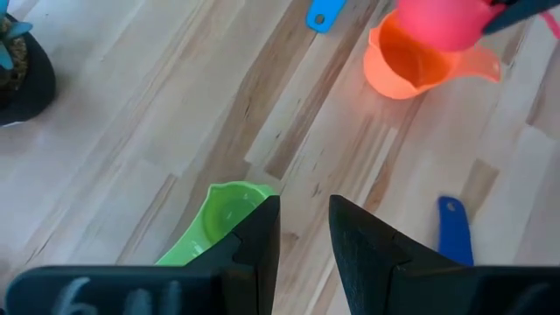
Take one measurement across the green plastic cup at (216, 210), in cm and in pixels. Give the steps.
Real size ≈ 11.9 cm
Endpoints: (157, 261), (250, 182)
Size in the image = √((250 − 157)² + (261 − 182)²) = 122 px
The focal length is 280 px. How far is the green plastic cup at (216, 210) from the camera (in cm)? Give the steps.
Distance = focal length × real size / size in the image = 280 × 11.9 / 122 = 27.3 cm
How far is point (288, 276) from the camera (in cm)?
27.9
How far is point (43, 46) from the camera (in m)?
0.286
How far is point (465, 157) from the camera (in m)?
0.318
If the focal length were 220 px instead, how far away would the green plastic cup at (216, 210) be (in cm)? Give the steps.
Distance = focal length × real size / size in the image = 220 × 11.9 / 122 = 21.5 cm
